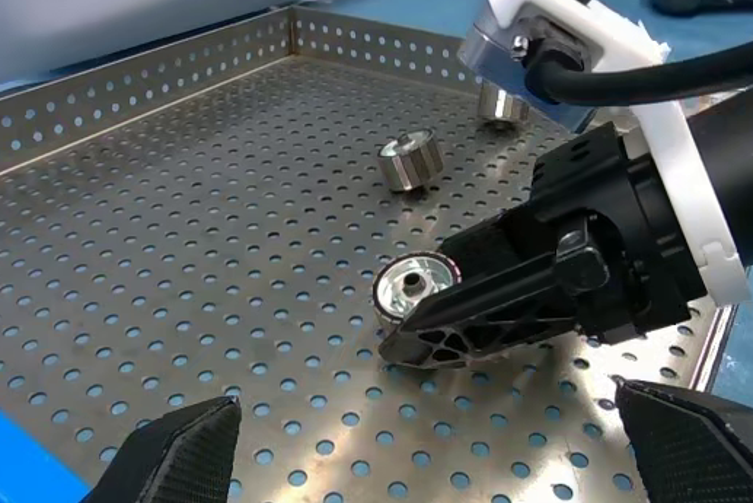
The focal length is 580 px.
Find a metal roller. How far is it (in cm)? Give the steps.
Location: (409, 158)
Endpoints: (382, 171), (439, 150)
Size in the image = sqrt((439 - 382)^2 + (171 - 150)^2) = 61 px
Real size ≈ 3.3 cm
Depth = focal length * real size / size in the image = 580 * 3.3 / 61 = 31.4 cm
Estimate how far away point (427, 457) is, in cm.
19.4
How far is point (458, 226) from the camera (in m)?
0.299
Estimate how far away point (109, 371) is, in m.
0.223
